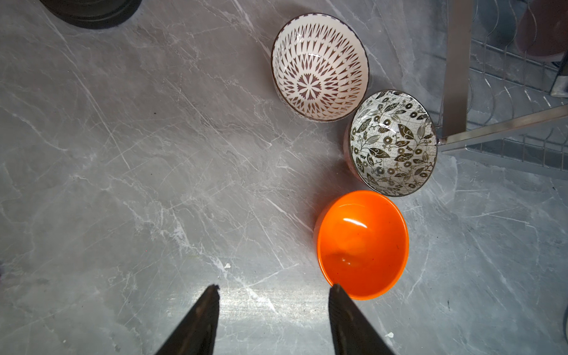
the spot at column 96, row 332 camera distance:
219 millimeters
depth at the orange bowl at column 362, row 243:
273 millimeters
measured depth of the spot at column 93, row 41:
231 millimeters
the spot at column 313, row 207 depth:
282 millimeters
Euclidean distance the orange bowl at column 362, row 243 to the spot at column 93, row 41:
392 millimeters
